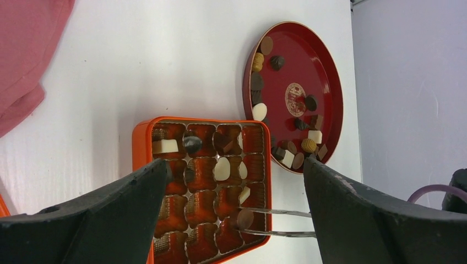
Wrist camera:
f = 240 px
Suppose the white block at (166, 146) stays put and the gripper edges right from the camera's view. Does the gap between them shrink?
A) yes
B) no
B) no
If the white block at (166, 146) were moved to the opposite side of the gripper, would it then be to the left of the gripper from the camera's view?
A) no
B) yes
A) no
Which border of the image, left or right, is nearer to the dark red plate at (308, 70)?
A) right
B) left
A) right
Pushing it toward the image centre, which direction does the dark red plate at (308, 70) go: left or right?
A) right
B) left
B) left
